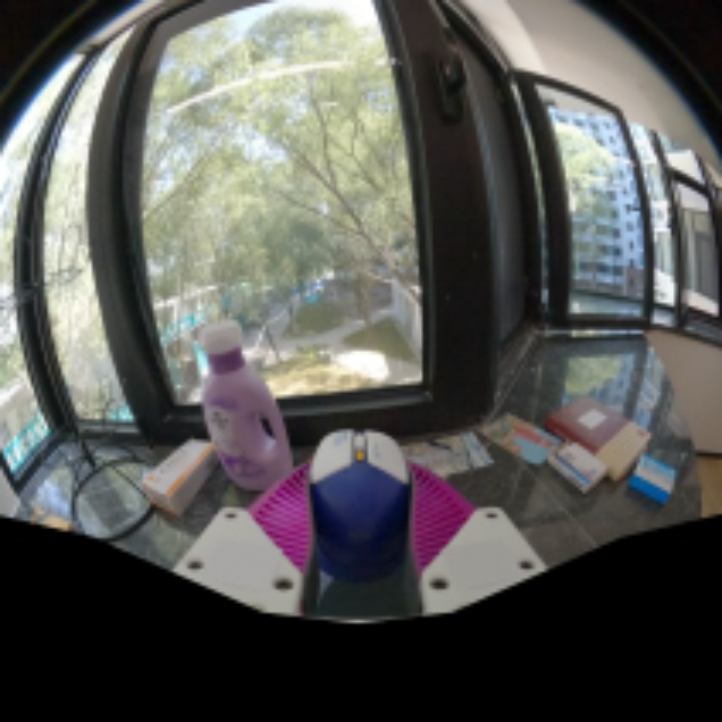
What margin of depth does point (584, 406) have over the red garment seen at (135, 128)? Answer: Not in view
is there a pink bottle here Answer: Yes
